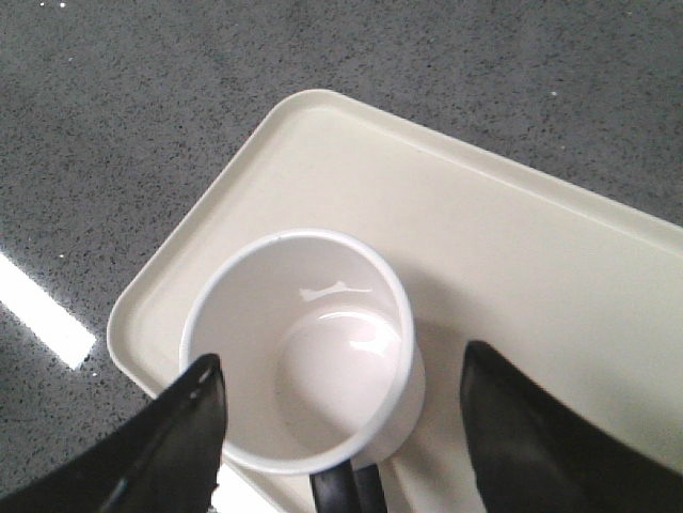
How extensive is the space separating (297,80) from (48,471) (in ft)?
0.961

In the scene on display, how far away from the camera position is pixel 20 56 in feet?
1.615

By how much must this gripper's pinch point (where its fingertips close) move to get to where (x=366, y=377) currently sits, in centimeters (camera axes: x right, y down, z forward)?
(1.0, 3.6, 15.1)

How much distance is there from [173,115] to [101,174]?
0.225ft

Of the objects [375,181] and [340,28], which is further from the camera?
[340,28]

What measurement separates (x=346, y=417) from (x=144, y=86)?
31.4 centimetres

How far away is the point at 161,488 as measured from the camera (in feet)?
0.262

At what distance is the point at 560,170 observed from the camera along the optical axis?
295 millimetres

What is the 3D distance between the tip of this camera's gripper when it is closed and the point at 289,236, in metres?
0.098

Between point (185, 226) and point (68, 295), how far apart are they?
0.092 metres

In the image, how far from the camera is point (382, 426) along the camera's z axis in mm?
172

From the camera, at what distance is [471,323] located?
268mm

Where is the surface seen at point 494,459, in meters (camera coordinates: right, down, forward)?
(0.028, 0.040, 0.098)

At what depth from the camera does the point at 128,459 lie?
2.93 inches

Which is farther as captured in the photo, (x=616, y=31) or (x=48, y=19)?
(x=48, y=19)

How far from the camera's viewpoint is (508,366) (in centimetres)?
10.1

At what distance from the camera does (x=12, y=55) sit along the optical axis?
1.631 feet

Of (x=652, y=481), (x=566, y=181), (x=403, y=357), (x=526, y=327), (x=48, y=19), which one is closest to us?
(x=652, y=481)

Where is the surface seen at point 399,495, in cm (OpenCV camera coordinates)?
(2.5, 11.4, 24.1)

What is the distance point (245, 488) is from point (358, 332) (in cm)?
9.5

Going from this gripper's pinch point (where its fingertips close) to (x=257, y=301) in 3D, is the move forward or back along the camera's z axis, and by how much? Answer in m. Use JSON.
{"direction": "forward", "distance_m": 0.112}

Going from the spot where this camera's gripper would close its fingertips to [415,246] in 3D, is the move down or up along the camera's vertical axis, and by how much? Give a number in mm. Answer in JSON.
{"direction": "up", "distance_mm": 31}

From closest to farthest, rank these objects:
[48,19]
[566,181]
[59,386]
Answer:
[566,181] → [59,386] → [48,19]

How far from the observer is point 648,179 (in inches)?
10.96

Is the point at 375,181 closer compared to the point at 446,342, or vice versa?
the point at 446,342

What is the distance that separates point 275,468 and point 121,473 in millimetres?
107

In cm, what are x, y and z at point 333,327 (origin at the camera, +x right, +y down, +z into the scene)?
(-0.6, 4.5, 28.4)
